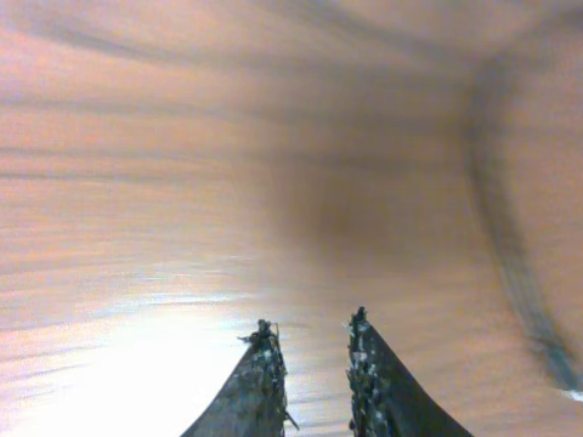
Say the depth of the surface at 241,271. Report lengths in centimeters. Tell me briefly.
14.6 centimeters, roughly.
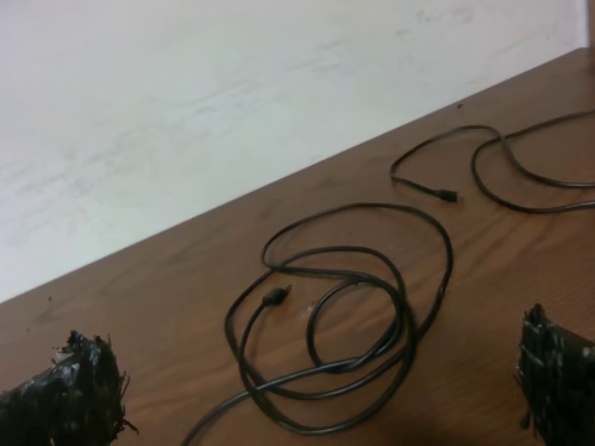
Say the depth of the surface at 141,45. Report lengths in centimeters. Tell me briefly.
51.7 centimeters, roughly.
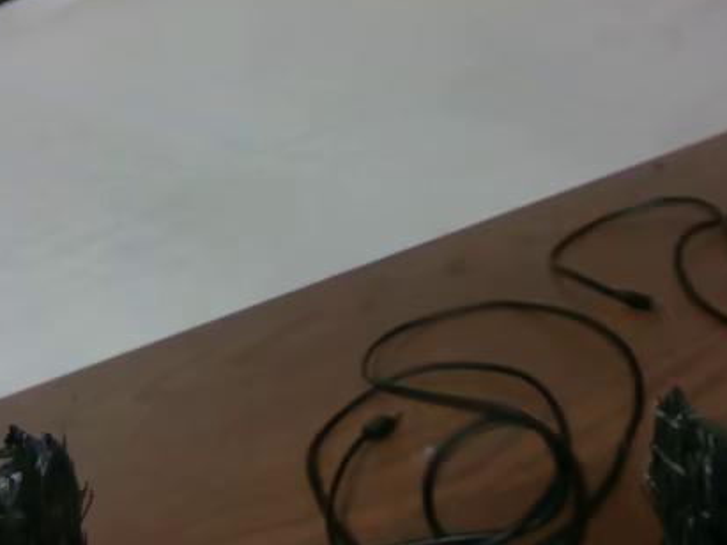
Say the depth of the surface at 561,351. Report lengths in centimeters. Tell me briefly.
40.7 centimeters, roughly.
